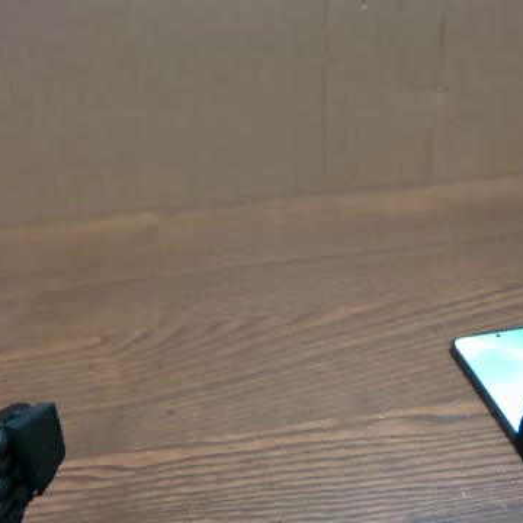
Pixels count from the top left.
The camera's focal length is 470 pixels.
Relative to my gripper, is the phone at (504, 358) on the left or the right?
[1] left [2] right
[2] right
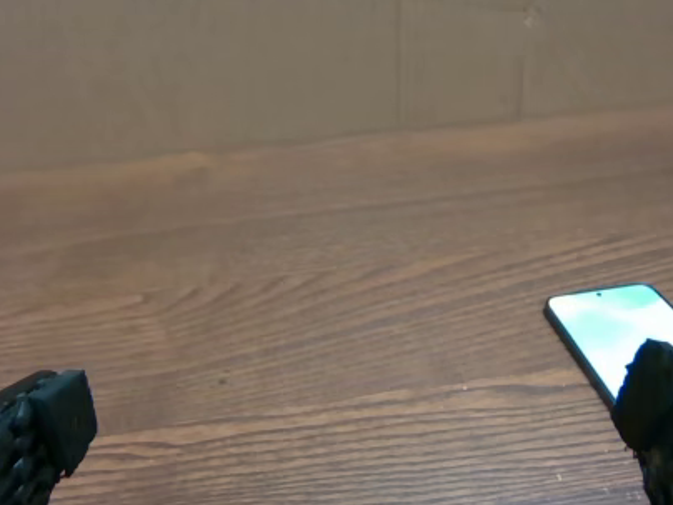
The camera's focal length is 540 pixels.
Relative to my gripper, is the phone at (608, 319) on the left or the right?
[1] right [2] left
[1] right
